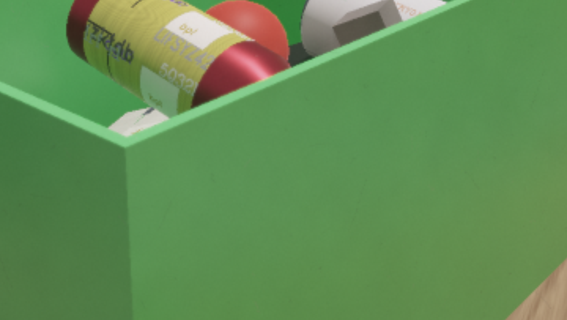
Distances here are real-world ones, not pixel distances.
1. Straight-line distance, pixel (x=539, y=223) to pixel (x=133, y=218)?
35.3 centimetres
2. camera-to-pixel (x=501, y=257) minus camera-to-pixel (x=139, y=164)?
26.1 centimetres
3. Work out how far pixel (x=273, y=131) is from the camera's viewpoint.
29.9 centimetres
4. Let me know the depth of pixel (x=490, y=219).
48.2 centimetres
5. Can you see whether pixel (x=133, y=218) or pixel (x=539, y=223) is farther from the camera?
pixel (x=539, y=223)
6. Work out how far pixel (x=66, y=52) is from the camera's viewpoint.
59.2 centimetres
